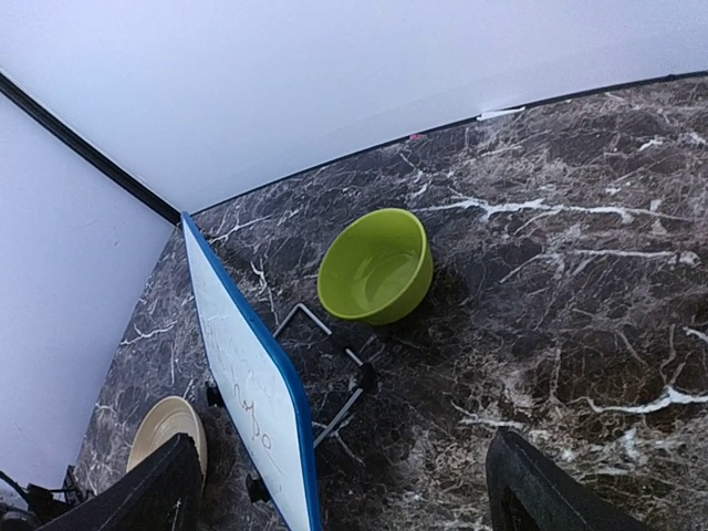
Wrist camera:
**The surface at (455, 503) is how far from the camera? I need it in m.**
Roughly 0.223 metres

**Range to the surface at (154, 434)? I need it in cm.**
Roughly 47.3 centimetres

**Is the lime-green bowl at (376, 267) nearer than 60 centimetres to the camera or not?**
Yes

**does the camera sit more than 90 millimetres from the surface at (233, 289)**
Yes

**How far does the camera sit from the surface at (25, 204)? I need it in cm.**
Roughly 67.1 centimetres

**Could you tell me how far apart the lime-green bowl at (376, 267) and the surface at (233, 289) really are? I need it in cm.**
Roughly 19.7 centimetres

